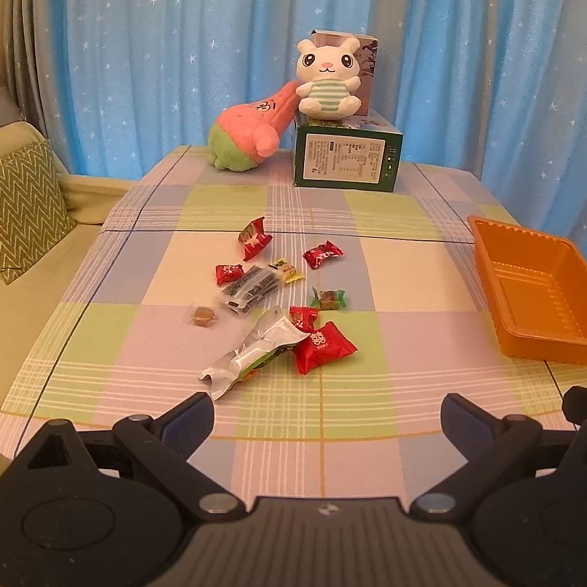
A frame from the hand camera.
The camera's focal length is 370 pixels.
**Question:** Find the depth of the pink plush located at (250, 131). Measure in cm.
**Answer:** Around 67.7 cm.

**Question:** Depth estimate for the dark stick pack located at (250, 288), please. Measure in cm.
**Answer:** Around 43.3 cm.

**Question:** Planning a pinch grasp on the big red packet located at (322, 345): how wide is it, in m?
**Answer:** Around 0.037 m.

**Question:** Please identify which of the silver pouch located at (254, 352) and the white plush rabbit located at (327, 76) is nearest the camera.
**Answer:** The silver pouch.

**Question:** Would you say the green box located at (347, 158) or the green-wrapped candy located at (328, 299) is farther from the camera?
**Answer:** The green box.

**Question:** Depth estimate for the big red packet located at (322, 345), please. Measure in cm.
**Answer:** Around 37.5 cm.

